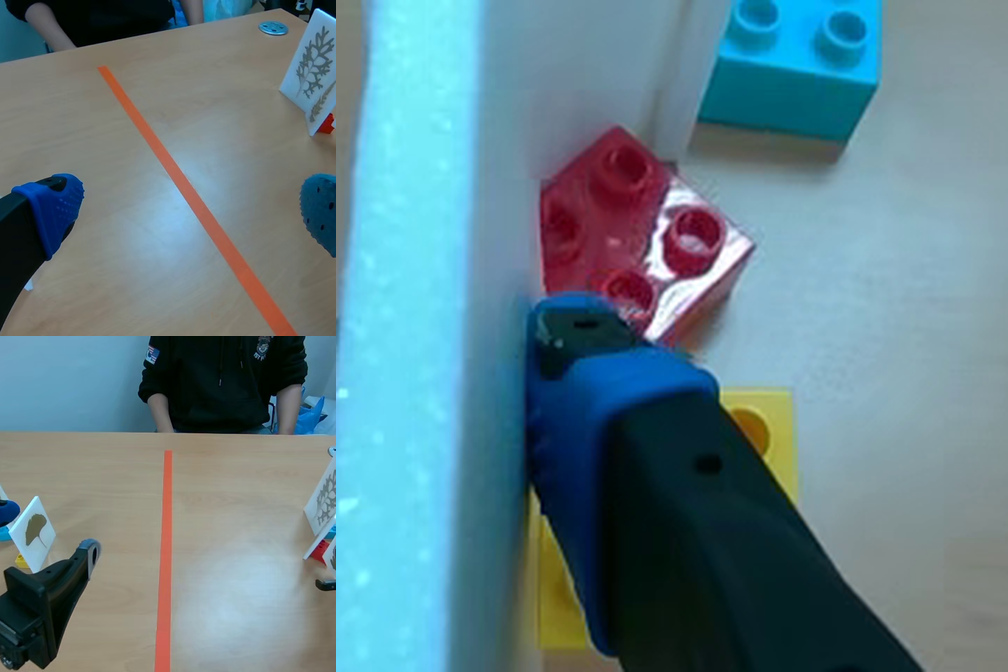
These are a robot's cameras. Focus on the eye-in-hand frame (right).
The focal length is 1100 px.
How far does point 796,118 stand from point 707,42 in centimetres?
4.0

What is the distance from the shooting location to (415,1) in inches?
3.05

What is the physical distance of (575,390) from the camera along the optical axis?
105mm

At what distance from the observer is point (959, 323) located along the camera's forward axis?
0.699 ft

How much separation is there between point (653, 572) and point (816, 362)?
0.119 metres

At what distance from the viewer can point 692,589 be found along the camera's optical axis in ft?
0.259

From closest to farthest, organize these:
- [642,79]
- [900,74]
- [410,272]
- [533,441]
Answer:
1. [410,272]
2. [533,441]
3. [642,79]
4. [900,74]

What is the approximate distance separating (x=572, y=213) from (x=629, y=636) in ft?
0.304

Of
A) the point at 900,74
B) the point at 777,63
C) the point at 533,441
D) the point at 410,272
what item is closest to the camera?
the point at 410,272

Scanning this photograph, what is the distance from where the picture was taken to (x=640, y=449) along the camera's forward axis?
93 millimetres

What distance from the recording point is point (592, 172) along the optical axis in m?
0.184

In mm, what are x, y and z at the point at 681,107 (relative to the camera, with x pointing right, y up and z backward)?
(2, 41, -199)

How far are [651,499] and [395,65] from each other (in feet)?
0.129

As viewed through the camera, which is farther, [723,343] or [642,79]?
[723,343]

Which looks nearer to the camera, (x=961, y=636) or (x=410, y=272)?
(x=410, y=272)

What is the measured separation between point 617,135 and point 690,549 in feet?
0.388

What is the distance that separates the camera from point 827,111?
212 millimetres

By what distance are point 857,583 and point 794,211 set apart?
0.073 meters

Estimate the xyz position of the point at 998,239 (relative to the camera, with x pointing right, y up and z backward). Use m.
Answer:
(0.065, 0.019, -0.223)

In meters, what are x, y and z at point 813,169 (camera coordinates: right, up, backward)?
(0.028, 0.034, -0.223)

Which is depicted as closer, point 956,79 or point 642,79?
point 642,79

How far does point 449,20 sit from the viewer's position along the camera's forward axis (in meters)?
0.077

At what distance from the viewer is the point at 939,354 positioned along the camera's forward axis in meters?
0.210
